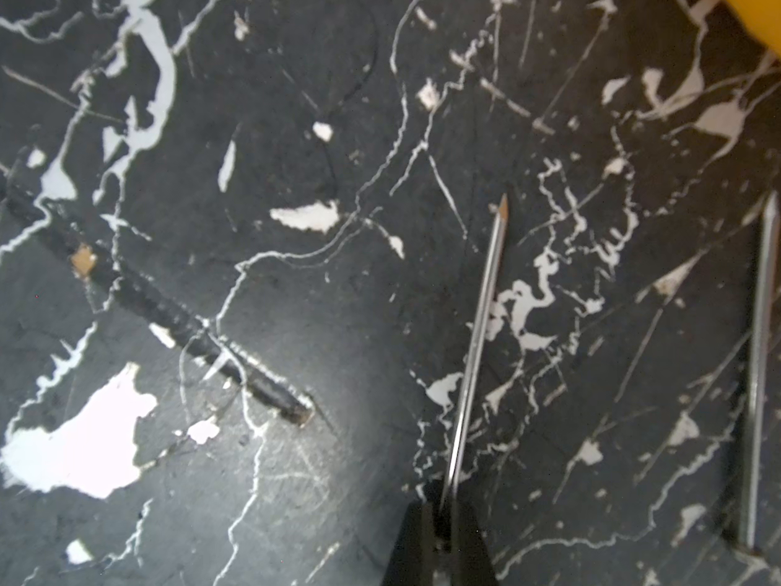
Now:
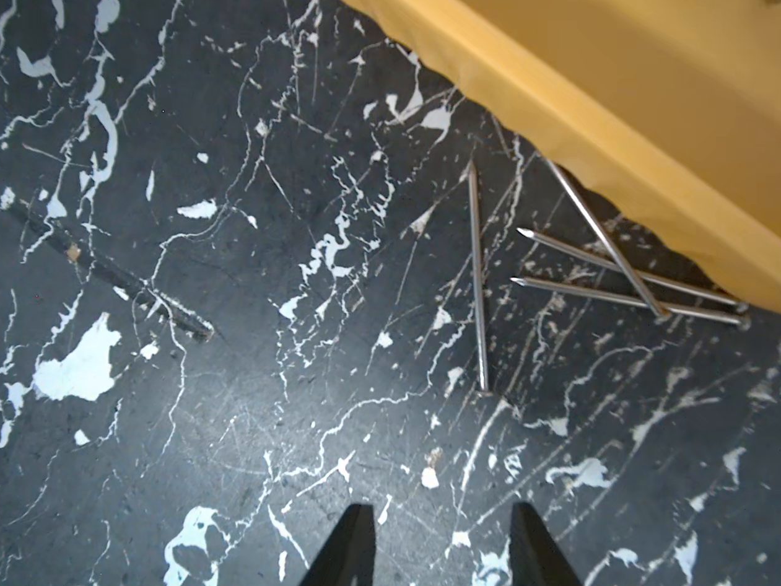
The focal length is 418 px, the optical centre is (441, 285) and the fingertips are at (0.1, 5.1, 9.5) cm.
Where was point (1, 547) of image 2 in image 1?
out of view
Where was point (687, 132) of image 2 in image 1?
out of view
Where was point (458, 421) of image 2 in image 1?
[688, 582]
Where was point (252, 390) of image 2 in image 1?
[368, 508]
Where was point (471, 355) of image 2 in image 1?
[721, 488]
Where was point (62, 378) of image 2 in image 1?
[52, 459]
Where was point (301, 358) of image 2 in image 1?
[453, 467]
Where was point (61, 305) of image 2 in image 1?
[57, 343]
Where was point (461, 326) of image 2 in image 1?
[713, 444]
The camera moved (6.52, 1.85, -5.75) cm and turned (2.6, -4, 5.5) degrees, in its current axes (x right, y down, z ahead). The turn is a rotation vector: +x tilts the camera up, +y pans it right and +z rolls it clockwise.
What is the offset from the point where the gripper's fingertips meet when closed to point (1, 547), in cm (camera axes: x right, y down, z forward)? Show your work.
Match in image 1: out of view, so can't triangulate
Estimated depth ≈ 16.7 cm
Right of the camera ≈ -17.7 cm
Down from the camera ≈ 9.8 cm
Offset = (right, down, depth) - fingertips = (-17.7, 9.8, 16.7) - (0.1, 5.1, 9.5) = (-17.8, 4.7, 7.2) cm
Is that point where the fingertips would close? no
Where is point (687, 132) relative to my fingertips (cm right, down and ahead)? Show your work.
Match in image 1: out of view, so can't triangulate
Estimated depth ≈ 13.4 cm
Right of the camera ≈ 7.9 cm
Down from the camera ≈ -4.6 cm
Offset = (right, down, depth) - fingertips = (7.9, -4.6, 13.4) - (0.1, 5.1, 9.5) = (7.8, -9.7, 3.9) cm
Is that point where the fingertips would close? no
